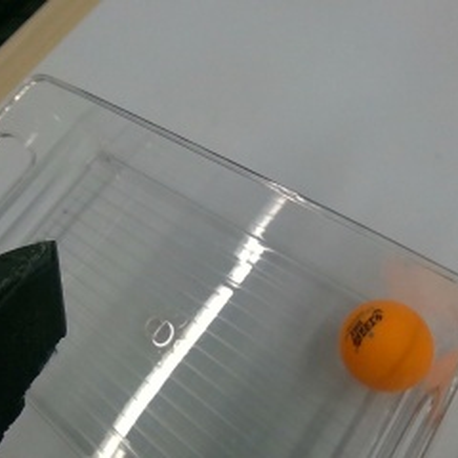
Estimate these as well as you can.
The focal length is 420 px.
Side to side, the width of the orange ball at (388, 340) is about 3.7 cm.
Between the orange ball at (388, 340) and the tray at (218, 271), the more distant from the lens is the tray.
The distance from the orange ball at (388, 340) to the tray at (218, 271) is 10.8 cm.
